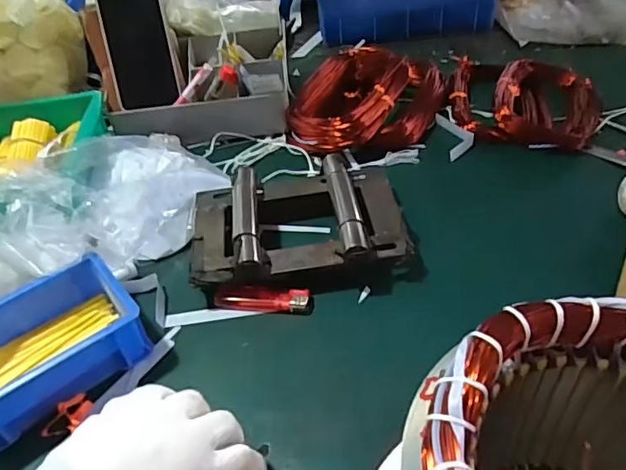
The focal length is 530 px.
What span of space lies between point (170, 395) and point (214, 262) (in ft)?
0.548

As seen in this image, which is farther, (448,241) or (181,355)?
(448,241)

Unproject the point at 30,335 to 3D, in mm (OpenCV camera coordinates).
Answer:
(-238, 85, 457)

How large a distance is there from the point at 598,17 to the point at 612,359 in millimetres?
764

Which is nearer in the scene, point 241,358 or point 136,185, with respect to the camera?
point 241,358

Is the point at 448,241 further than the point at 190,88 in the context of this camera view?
No

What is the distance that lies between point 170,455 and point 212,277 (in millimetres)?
189

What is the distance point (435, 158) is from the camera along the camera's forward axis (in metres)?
0.618

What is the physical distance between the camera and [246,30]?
0.692 metres

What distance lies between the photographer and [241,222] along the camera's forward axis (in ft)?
1.598

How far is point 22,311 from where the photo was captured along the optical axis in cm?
44.8

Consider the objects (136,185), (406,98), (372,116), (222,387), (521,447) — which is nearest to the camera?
(521,447)

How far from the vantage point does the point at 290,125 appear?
644 mm

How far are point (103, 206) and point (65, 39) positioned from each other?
0.968ft

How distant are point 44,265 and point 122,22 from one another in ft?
1.040

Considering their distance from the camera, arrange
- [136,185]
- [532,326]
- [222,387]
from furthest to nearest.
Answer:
[136,185], [222,387], [532,326]

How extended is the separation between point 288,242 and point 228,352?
139mm

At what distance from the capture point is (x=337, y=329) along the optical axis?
0.450m

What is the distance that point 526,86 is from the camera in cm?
69.8

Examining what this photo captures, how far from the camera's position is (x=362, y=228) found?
466mm

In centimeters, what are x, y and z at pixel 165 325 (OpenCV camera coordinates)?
(-12.9, 7.9, 46.8)

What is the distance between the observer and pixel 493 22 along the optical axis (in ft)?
2.826

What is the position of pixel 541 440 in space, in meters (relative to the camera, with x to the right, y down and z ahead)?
(0.127, 0.114, 0.289)
